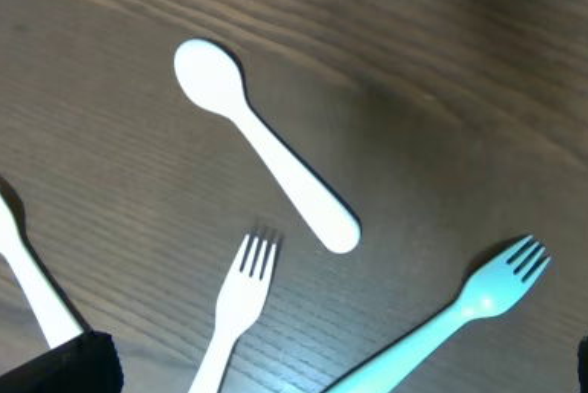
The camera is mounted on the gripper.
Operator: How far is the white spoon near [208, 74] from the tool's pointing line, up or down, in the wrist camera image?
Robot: up 0.1 cm
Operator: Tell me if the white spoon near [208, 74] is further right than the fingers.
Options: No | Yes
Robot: No
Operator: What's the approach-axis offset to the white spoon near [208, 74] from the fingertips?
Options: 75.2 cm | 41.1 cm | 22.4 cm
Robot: 22.4 cm
